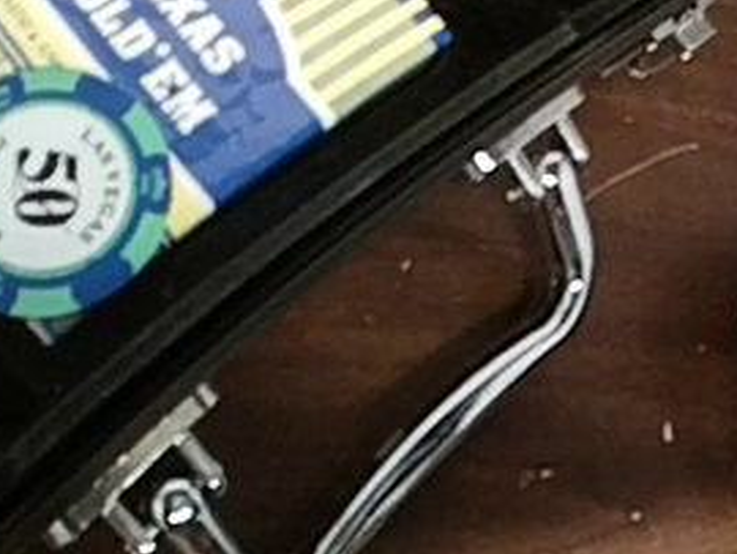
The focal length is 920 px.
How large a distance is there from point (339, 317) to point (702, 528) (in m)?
0.096

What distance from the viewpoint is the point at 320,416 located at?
0.561 feet

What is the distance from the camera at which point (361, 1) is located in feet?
0.538

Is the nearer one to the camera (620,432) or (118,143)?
(118,143)

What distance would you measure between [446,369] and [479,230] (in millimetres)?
32

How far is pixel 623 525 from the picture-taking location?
187 mm

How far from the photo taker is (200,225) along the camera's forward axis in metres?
0.147

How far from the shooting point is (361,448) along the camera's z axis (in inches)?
6.76

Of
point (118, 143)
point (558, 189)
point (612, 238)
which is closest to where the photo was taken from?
point (118, 143)

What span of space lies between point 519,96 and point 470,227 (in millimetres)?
35

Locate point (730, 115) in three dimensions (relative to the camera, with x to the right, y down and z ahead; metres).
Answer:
(0.096, -0.046, 0.234)

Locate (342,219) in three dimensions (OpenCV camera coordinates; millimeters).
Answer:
(-4, -9, 148)

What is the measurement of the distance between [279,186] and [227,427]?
4.4 centimetres

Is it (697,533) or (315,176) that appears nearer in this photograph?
(315,176)

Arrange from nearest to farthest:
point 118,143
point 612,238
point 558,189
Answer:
point 118,143
point 558,189
point 612,238

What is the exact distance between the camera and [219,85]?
0.500 feet

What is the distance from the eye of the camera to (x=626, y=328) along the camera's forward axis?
201mm

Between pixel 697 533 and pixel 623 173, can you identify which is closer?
pixel 697 533

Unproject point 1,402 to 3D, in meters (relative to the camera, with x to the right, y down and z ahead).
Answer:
(-0.055, 0.017, 0.130)

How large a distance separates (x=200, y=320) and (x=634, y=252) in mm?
116

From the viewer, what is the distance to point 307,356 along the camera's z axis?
0.569 feet

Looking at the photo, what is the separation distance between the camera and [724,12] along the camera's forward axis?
9.68 inches

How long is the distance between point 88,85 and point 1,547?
71 millimetres
